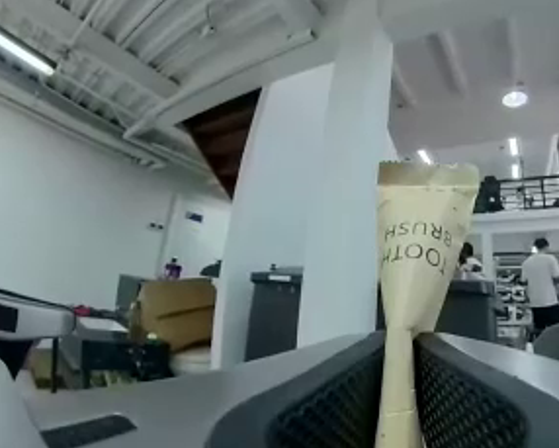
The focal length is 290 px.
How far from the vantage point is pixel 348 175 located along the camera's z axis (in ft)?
3.740

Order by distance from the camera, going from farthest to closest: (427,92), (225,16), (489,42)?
(427,92) → (489,42) → (225,16)

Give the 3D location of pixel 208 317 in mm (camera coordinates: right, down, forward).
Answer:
(-528, 664, 2240)

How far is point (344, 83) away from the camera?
50.11 inches

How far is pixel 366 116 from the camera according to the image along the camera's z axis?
3.907 feet

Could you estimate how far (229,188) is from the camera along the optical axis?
11.182 ft

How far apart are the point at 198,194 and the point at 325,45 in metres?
3.393

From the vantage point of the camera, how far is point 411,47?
4.973 m

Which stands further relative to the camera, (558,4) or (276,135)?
(276,135)

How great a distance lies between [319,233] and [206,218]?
373.0 centimetres

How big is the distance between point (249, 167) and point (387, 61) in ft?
3.539

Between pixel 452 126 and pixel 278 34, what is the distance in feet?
19.358

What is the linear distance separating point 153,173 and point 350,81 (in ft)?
11.869

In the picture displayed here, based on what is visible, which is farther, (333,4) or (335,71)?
(333,4)

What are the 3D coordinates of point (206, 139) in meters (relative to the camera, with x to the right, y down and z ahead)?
(-0.808, -0.865, 3.251)

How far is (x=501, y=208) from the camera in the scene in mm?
5149

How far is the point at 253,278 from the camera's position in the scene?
1664 mm

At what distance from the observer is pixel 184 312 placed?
213.8cm

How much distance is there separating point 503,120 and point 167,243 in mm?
6973

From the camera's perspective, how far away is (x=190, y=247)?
178.24 inches

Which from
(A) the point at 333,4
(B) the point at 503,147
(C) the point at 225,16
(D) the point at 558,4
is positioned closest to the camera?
(D) the point at 558,4

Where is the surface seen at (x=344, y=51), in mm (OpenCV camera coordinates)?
(275, -865, 1328)

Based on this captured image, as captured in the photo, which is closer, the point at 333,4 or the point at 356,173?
the point at 356,173
